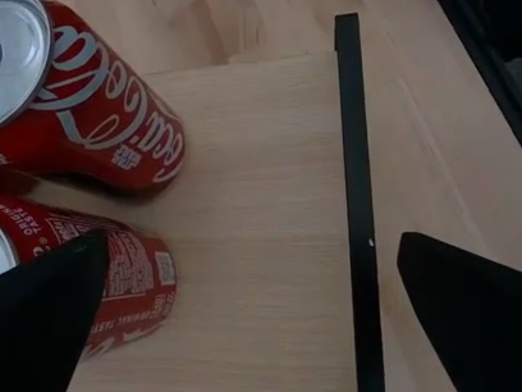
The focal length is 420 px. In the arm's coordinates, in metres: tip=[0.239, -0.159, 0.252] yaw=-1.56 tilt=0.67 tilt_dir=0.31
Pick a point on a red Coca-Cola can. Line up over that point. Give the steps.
Red Coca-Cola can: at (31, 92)
Where the gripper would land: (289, 276)
Error right in the image ≈ -0.066 m
Error up in the image ≈ 0.049 m
Image right, in the arm's axes = (cos(yaw), sin(yaw)) = (cos(-1.56), sin(-1.56)) = (0.011, -1.000)
Image up, in the arm's axes = (-sin(yaw), cos(yaw)) = (1.000, 0.011)
Move = error right × image right + error up × image up = -0.066 × (0.011, -1.000) + 0.049 × (1.000, 0.011) = (0.048, 0.067) m
Goal = tip + move = (0.239, -0.159) + (0.048, 0.067) = (0.287, -0.092) m
Length of the move = √(0.048² + 0.067²) = 0.082 m
Lined up already (within 0.02 m)? 0.082 ≥ 0.02, so no
